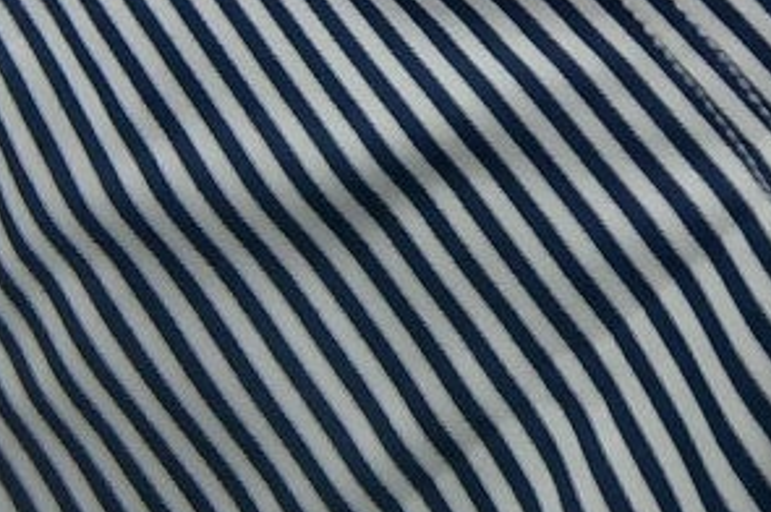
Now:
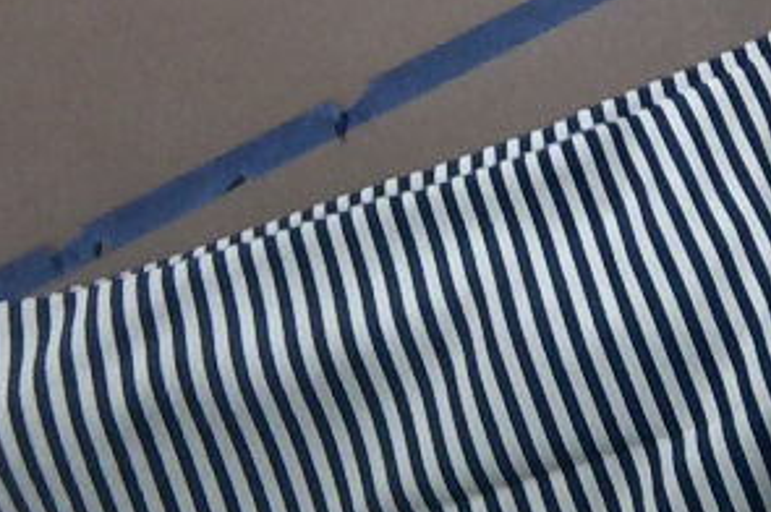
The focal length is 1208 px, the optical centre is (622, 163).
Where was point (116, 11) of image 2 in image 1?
out of view
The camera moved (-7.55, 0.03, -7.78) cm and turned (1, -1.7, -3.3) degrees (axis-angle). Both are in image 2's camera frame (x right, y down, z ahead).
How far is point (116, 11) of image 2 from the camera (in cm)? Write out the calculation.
Match in image 1: out of view, so can't triangulate
Depth by eye ≈ 31.6 cm
